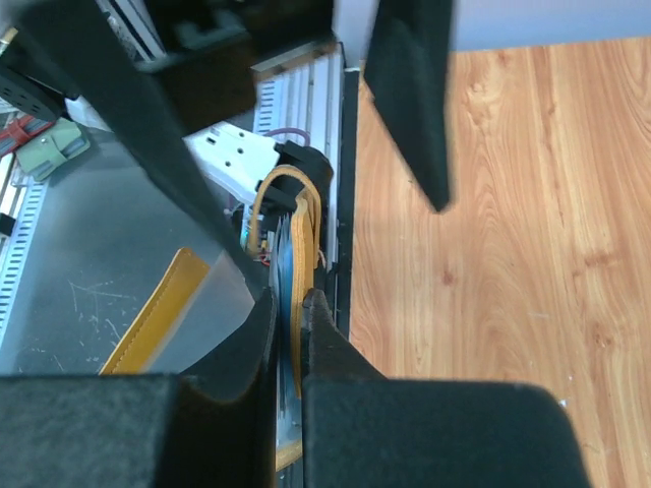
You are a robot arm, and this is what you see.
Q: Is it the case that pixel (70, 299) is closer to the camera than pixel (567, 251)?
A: no
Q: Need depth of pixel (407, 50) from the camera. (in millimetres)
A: That's 158 millimeters.
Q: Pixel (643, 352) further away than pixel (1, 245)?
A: no
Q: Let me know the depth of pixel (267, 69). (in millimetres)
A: I'd estimate 177 millimeters.
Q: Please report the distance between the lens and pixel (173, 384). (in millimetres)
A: Approximately 35 millimeters.
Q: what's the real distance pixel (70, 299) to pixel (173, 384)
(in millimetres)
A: Just about 660 millimeters.
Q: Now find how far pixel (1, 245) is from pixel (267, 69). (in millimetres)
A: About 672 millimeters apart.
